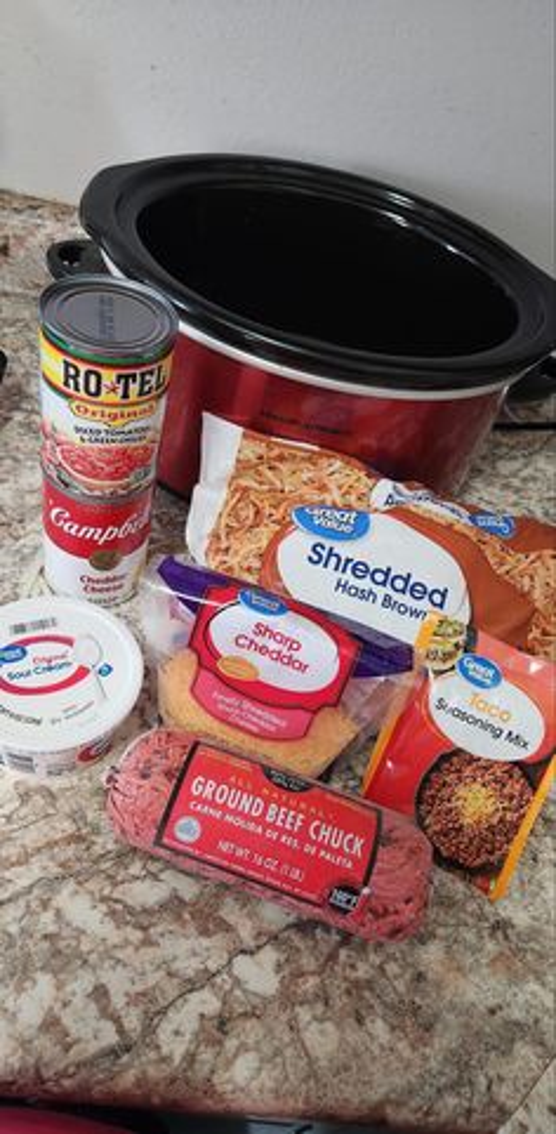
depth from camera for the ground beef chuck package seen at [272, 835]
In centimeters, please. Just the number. 63.2
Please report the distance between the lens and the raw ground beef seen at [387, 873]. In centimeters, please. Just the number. 63.7
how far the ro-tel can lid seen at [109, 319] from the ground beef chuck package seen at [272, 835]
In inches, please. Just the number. 10.4
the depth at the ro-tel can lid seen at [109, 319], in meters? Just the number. 0.659
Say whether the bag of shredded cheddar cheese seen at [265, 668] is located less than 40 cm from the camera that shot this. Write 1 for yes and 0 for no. 0
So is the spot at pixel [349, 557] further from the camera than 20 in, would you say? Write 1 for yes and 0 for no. 1
